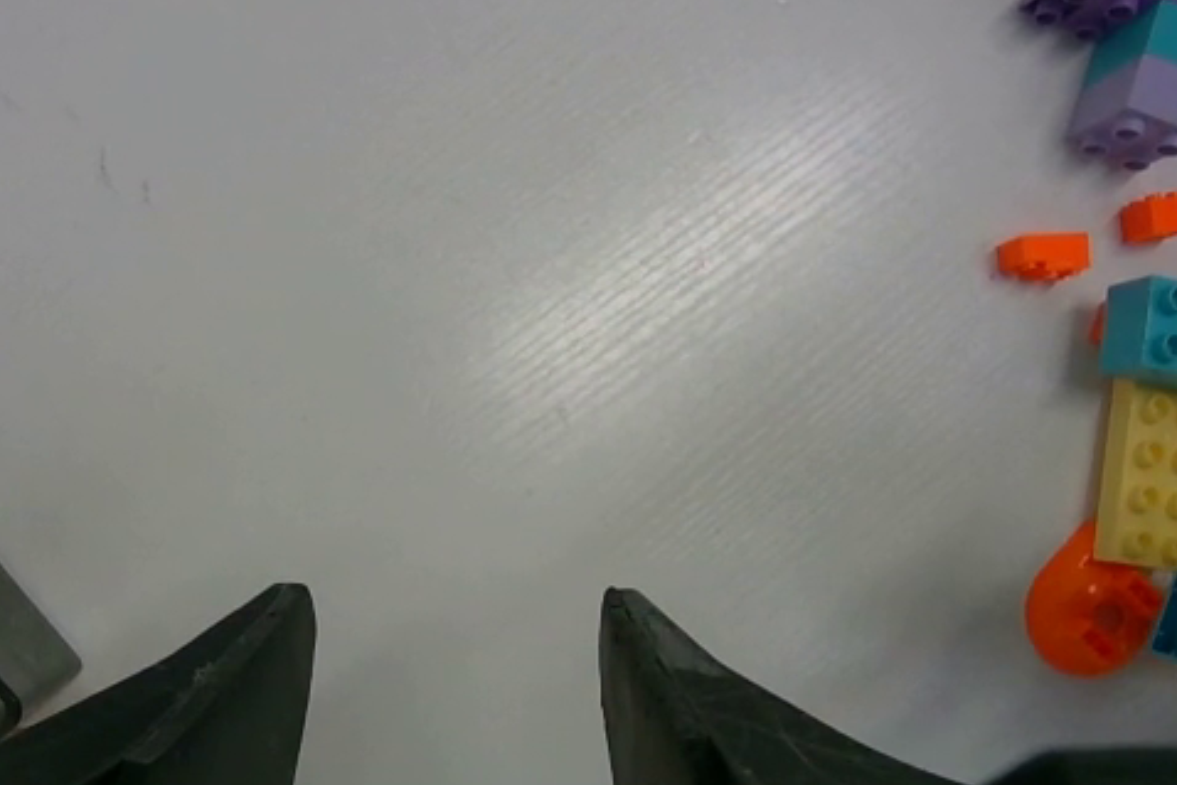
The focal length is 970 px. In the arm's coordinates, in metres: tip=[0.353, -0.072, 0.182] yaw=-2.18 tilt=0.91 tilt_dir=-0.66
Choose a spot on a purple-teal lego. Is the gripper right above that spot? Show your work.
Purple-teal lego: pixel (1141, 116)
Spot straight below the gripper: (441, 559)
Offset right in the image ≈ 0.232 m
Offset up in the image ≈ 0.145 m
Image right, in the arm's axes = (cos(yaw), sin(yaw)) = (cos(-2.18), sin(-2.18)) = (-0.572, -0.820)
Image up, in the arm's axes = (-sin(yaw), cos(yaw)) = (0.820, -0.572)
Move = offset right · image right + offset up · image up = 0.232 · (-0.572, -0.820) + 0.145 · (0.820, -0.572) = (-0.014, -0.273) m
New position = tip + move = (0.353, -0.072) + (-0.014, -0.273) = (0.339, -0.345) m
Distance to move = √((-0.014)² + (-0.273)²) = 0.273 m
Lined up (within 0.02 m)? 0.273 ≥ 0.02, so no
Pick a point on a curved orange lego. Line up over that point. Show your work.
Curved orange lego: pixel (1092, 609)
Spot straight below the gripper: (441, 559)
Offset right in the image ≈ 0.228 m
Offset up in the image ≈ -0.020 m
Image right, in the arm's axes = (cos(yaw), sin(yaw)) = (cos(-2.18), sin(-2.18)) = (-0.572, -0.820)
Image up, in the arm's axes = (-sin(yaw), cos(yaw)) = (0.820, -0.572)
Move = offset right · image right + offset up · image up = 0.228 · (-0.572, -0.820) + (-0.020) · (0.820, -0.572) = (-0.147, -0.176) m
New position = tip + move = (0.353, -0.072) + (-0.147, -0.176) = (0.206, -0.248) m
Distance to move = √((-0.147)² + (-0.176)²) = 0.229 m
Lined up already (within 0.02 m)? 0.229 ≥ 0.02, so no
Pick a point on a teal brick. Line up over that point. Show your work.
Teal brick: pixel (1175, 33)
Spot straight below the gripper: (441, 559)
Offset right in the image ≈ 0.242 m
Offset up in the image ≈ 0.172 m
Image right, in the arm's axes = (cos(yaw), sin(yaw)) = (cos(-2.18), sin(-2.18)) = (-0.572, -0.820)
Image up, in the arm's axes = (-sin(yaw), cos(yaw)) = (0.820, -0.572)
Move = offset right · image right + offset up · image up = 0.242 · (-0.572, -0.820) + 0.172 · (0.820, -0.572) = (0.003, -0.297) m
New position = tip + move = (0.353, -0.072) + (0.003, -0.297) = (0.356, -0.369) m
Distance to move = √(0.003² + (-0.297)²) = 0.297 m
Lined up already (within 0.02 m)? 0.297 ≥ 0.02, so no
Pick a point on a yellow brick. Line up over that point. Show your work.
Yellow brick: pixel (1153, 463)
Spot straight below the gripper: (441, 559)
Offset right in the image ≈ 0.247 m
Offset up in the image ≈ 0.031 m
Image right, in the arm's axes = (cos(yaw), sin(yaw)) = (cos(-2.18), sin(-2.18)) = (-0.572, -0.820)
Image up, in the arm's axes = (-sin(yaw), cos(yaw)) = (0.820, -0.572)
Move = offset right · image right + offset up · image up = 0.247 · (-0.572, -0.820) + 0.031 · (0.820, -0.572) = (-0.116, -0.220) m
New position = tip + move = (0.353, -0.072) + (-0.116, -0.220) = (0.237, -0.292) m
Distance to move = √((-0.116)² + (-0.220)²) = 0.249 m
Lined up already (within 0.02 m)? 0.249 ≥ 0.02, so no
